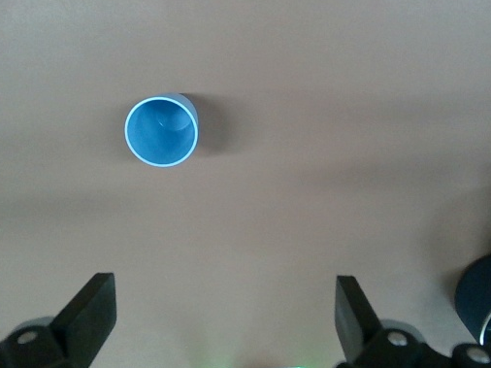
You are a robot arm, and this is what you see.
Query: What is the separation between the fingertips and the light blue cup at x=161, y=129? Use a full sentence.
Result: The distance separating the light blue cup at x=161, y=129 from the fingertips is 354 mm.
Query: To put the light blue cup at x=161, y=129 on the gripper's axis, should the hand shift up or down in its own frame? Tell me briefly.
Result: The gripper should go up.
